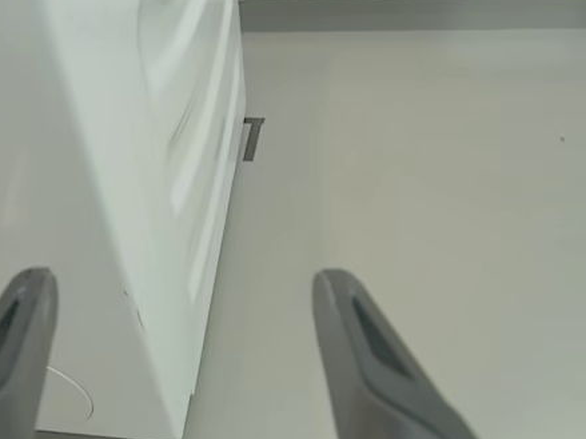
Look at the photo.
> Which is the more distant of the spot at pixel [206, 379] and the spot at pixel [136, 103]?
The spot at pixel [206, 379].
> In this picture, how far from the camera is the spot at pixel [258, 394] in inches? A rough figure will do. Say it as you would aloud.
Twenty inches.
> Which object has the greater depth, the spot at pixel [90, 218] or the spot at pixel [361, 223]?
The spot at pixel [361, 223].
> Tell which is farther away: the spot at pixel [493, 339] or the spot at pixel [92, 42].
The spot at pixel [493, 339].
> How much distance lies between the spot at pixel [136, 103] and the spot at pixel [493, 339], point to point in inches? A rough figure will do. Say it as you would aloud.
Fourteen inches.
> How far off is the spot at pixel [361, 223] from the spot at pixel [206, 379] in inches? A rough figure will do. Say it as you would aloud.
Nine inches.
